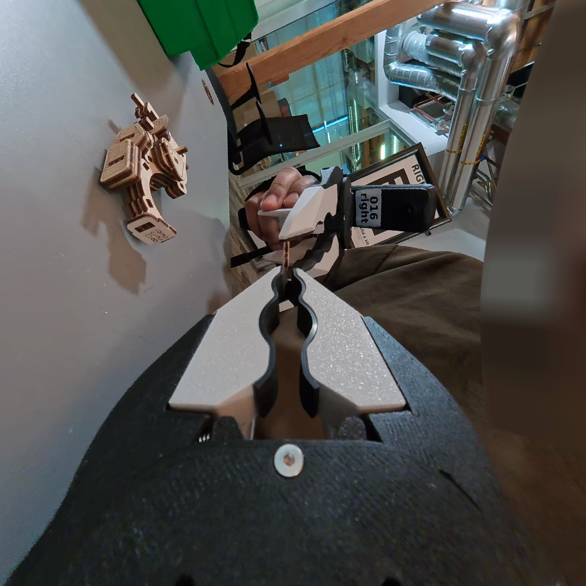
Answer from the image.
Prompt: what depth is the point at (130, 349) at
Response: ~10.1 centimeters

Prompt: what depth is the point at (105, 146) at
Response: ~12.5 centimeters

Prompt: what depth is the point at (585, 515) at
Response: ~16.3 centimeters

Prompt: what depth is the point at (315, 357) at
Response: ~7.8 centimeters

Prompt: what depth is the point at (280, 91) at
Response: ~444.6 centimeters

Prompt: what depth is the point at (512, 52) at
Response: ~174.6 centimeters

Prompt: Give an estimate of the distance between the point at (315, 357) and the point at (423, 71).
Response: ~405.1 centimeters

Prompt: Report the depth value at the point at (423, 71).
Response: ~283.1 centimeters

